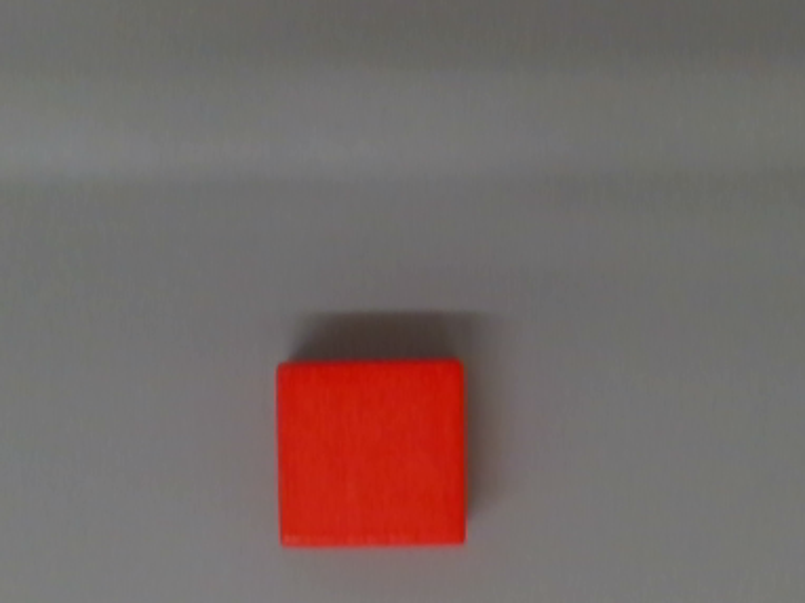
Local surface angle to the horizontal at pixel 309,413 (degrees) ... 3
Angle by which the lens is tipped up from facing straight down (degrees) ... 1
